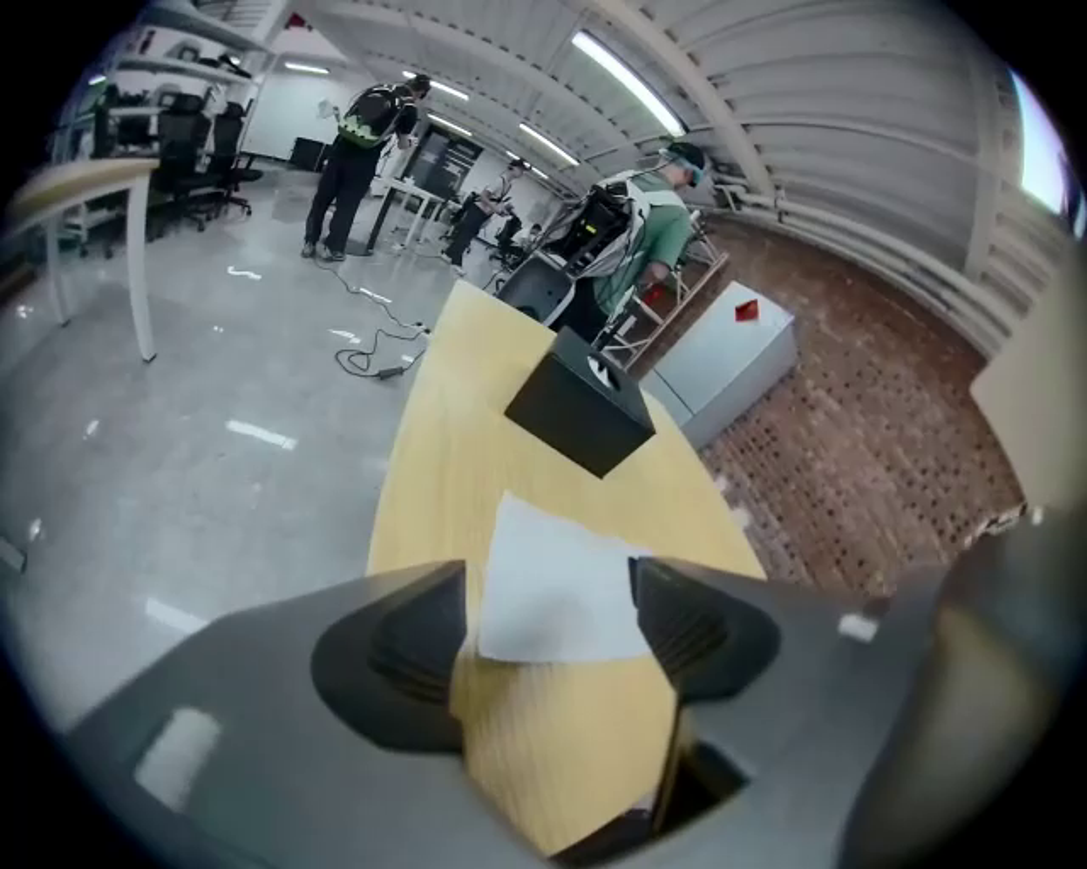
Give me the width of the tissue box, please.
[A] 2.8 inches
[B] 1.8 inches
[C] 7.1 inches
[D] 4.5 inches
-> D
Tell me the distance from the viewpoint to the tissue box.
[A] 5.4 inches
[B] 3.6 inches
[C] 8.3 inches
[D] 12.6 inches
-> C
